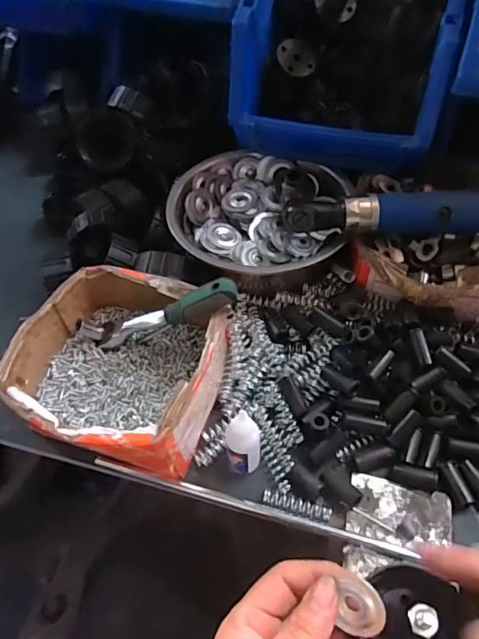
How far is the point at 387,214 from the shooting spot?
418mm

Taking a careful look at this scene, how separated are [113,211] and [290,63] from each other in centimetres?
23.7

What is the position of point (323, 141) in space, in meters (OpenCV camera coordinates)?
(0.084, -0.179, 0.483)

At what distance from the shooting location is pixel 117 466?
393 millimetres

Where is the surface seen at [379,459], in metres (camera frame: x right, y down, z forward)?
(0.110, 0.110, 0.377)

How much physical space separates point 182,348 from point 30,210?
12.37 inches

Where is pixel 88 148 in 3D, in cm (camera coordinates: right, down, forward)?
(-17.1, -19.4, 54.4)

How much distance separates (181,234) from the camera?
0.466 metres

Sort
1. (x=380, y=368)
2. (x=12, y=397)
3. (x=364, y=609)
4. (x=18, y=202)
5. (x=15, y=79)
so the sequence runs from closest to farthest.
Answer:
1. (x=364, y=609)
2. (x=12, y=397)
3. (x=380, y=368)
4. (x=18, y=202)
5. (x=15, y=79)

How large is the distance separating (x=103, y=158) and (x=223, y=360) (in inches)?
11.48

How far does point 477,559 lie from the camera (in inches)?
9.04

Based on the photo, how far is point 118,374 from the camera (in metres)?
0.435

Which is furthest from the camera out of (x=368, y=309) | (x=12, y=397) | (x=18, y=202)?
(x=18, y=202)

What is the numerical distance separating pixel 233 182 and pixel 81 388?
0.907 feet

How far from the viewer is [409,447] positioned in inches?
15.13

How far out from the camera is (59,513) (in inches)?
39.14

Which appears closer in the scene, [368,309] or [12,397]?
[12,397]

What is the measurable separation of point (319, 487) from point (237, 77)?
0.382m

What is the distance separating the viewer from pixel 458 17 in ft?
1.319

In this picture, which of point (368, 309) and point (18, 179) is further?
point (18, 179)

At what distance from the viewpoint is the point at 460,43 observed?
39.3cm

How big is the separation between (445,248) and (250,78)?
0.820ft

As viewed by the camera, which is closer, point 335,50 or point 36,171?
point 335,50
